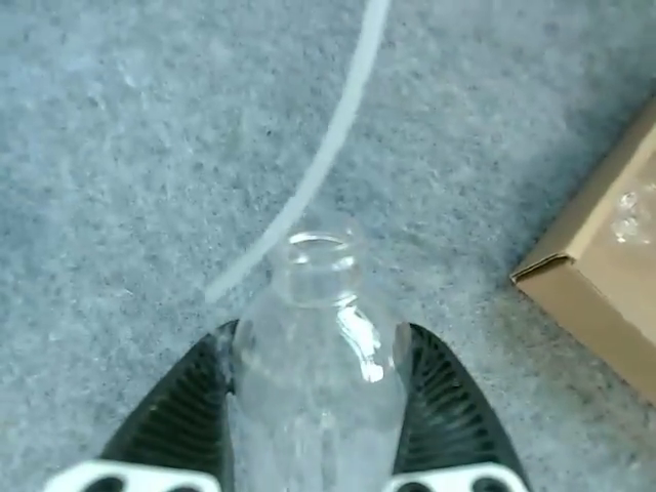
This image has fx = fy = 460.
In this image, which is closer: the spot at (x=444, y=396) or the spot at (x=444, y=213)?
spot at (x=444, y=396)
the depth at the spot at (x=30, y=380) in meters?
0.169
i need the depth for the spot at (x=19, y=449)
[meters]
0.162
